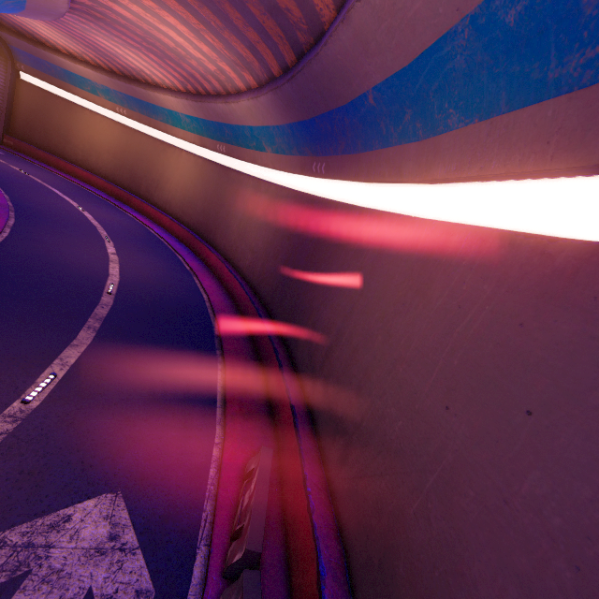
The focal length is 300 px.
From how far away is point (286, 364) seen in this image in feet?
37.5

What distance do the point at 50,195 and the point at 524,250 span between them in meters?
32.1

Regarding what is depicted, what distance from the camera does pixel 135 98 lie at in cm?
2939

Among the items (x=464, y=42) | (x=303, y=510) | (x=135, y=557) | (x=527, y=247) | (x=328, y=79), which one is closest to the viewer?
(x=527, y=247)

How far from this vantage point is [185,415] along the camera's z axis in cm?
900

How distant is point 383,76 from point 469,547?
912 centimetres

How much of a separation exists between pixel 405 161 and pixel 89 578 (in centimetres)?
1056

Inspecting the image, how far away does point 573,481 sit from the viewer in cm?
278

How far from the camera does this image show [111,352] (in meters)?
10.2

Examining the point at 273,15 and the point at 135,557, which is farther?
the point at 273,15

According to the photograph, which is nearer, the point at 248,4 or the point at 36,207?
the point at 248,4

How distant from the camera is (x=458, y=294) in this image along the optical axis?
517 centimetres

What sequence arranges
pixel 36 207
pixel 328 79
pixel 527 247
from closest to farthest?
pixel 527 247 < pixel 328 79 < pixel 36 207

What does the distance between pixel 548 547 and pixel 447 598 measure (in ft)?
4.90

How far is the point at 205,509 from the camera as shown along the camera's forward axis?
6719 mm

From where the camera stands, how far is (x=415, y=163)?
7262 millimetres

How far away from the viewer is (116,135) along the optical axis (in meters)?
32.9

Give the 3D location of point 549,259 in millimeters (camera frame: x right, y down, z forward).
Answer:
(3182, -506, 3807)

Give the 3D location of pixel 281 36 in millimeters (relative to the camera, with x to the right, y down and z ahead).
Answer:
(-630, -9060, 10336)

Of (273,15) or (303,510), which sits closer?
(303,510)

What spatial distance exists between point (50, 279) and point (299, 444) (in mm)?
12711

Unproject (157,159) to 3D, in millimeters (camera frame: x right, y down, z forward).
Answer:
(-14558, -14366, 30750)

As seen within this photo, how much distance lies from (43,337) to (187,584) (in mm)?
8391
